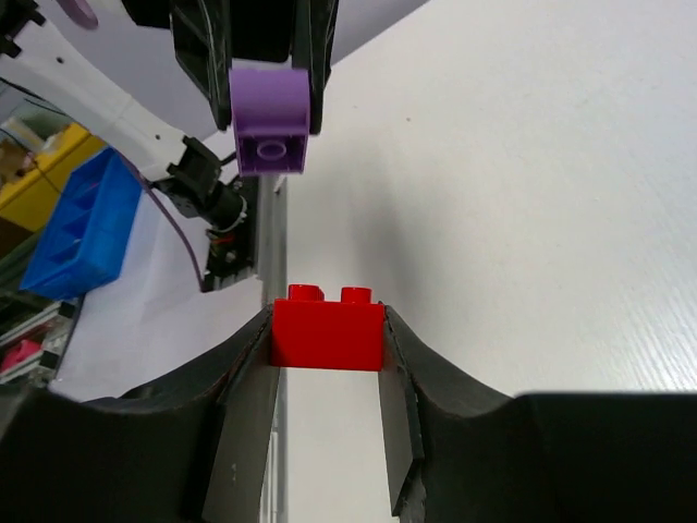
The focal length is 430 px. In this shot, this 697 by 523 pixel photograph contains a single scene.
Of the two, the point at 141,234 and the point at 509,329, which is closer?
the point at 509,329

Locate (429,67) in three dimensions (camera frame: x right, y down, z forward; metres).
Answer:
(0.114, -0.285, 0.601)

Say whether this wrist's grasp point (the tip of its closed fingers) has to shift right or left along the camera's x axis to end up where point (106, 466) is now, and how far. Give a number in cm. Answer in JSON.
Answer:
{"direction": "left", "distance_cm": 2.0}

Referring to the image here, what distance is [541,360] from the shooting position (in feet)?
1.105

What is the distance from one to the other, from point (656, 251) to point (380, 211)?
281 mm

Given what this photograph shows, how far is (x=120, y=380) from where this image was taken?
0.655 m

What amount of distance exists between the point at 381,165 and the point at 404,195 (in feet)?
0.238

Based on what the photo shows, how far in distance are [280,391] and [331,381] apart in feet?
0.227

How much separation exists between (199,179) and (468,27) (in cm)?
42.9

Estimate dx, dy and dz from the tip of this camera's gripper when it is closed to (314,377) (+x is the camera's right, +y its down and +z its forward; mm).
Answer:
(-31, 100, 305)

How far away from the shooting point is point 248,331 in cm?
11.5

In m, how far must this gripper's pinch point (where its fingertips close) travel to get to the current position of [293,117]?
0.085

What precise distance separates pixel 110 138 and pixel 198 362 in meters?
0.505

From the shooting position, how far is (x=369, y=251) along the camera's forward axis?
496mm

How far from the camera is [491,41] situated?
0.553 m

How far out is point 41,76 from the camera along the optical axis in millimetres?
428

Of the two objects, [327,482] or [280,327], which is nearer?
[280,327]

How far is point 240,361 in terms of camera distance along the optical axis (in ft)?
0.309

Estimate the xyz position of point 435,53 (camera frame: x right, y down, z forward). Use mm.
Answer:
(124, -308, 610)

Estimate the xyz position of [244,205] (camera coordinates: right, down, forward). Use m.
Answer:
(-0.160, -0.096, 0.652)

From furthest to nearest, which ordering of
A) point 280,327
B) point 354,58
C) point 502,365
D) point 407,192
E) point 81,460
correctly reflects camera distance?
1. point 354,58
2. point 407,192
3. point 502,365
4. point 280,327
5. point 81,460

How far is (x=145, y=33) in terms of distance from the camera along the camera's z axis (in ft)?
2.385

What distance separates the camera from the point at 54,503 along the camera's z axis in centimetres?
3.9

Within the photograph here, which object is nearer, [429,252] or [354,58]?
[429,252]

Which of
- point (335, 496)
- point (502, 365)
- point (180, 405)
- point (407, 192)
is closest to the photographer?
point (180, 405)

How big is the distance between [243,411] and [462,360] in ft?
1.021

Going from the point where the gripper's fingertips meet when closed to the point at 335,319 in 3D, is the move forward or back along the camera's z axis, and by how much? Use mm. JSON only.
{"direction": "back", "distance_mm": 27}
